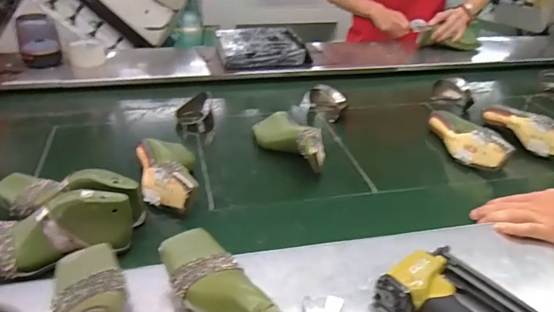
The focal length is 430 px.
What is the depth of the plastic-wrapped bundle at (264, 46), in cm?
129.3
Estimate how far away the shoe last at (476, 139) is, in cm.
93.7
